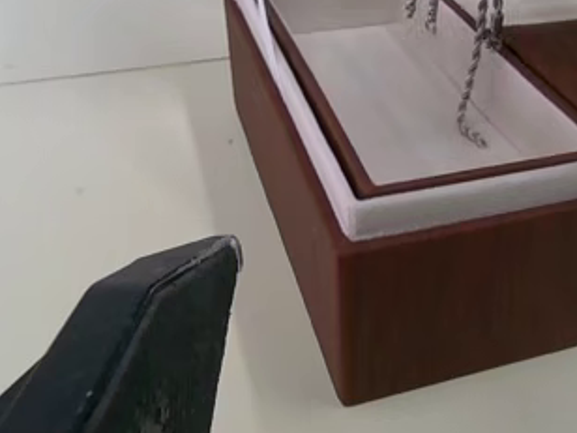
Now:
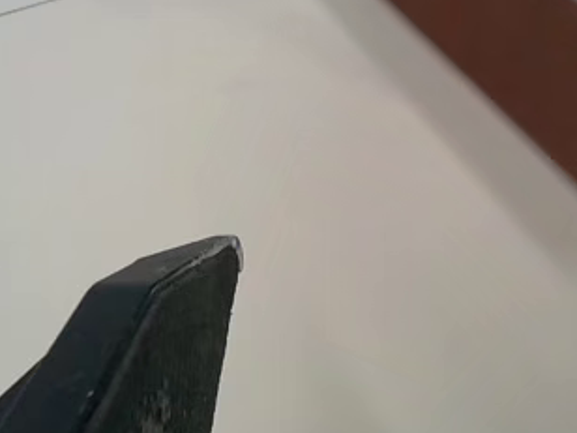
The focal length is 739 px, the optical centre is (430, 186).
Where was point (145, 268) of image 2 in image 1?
on the gripper
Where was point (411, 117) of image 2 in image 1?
hidden
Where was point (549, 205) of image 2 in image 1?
[281, 342]
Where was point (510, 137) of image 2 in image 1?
[282, 274]
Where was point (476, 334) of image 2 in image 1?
out of view
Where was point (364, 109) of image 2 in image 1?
[170, 228]
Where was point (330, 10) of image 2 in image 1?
[192, 135]
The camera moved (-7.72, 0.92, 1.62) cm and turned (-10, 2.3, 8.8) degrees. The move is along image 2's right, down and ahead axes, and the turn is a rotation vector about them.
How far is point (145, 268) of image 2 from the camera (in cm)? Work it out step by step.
Match in image 1: it moves with the camera, so can't triangulate
Estimated depth ~ 8.2 cm
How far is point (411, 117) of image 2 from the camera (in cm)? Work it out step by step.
Match in image 1: hidden, so can't triangulate
Estimated depth ~ 22.4 cm
